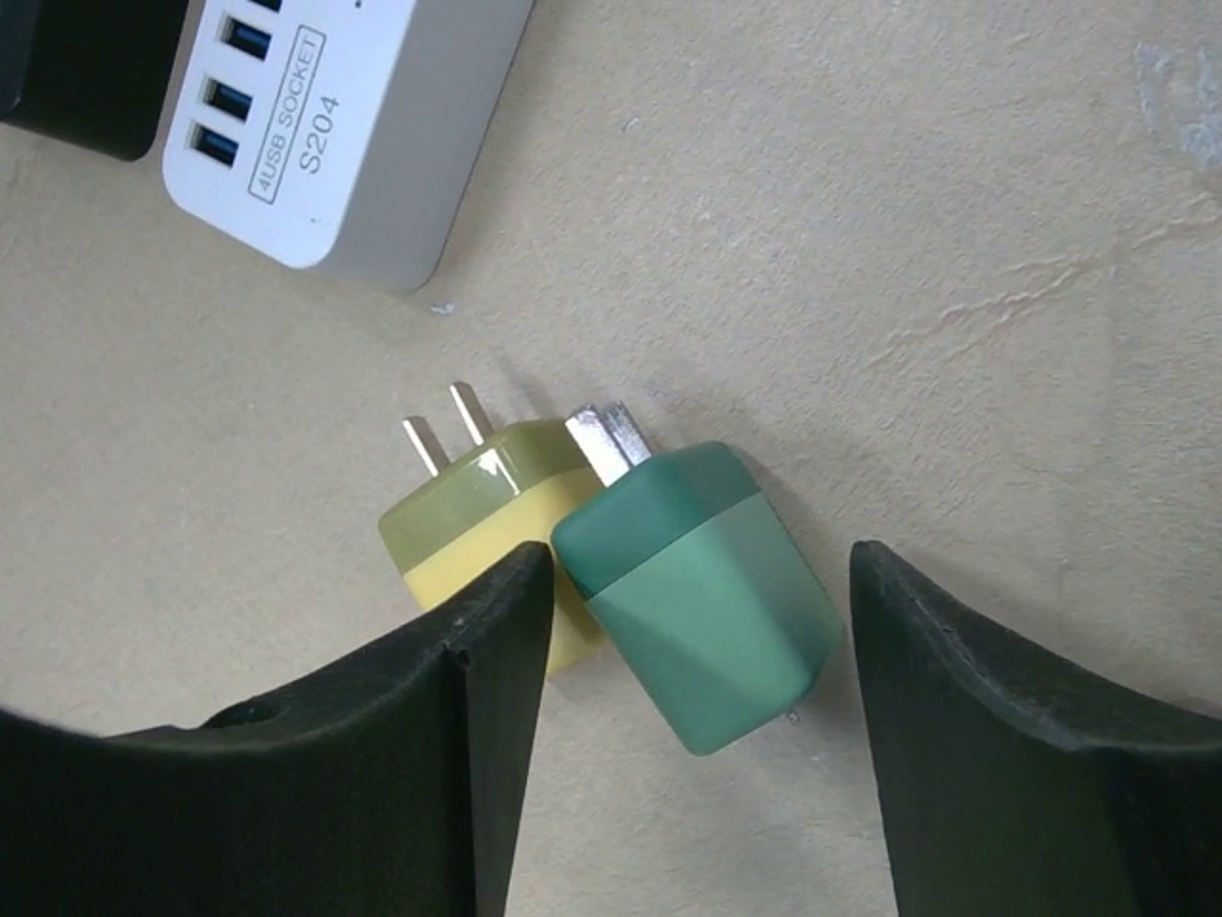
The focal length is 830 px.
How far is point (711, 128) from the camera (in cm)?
16.5
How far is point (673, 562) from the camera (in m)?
0.134
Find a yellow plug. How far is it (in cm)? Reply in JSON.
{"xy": [495, 497], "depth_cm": 15.7}
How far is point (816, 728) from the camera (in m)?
0.168
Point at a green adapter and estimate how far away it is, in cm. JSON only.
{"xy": [674, 549], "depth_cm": 13.4}
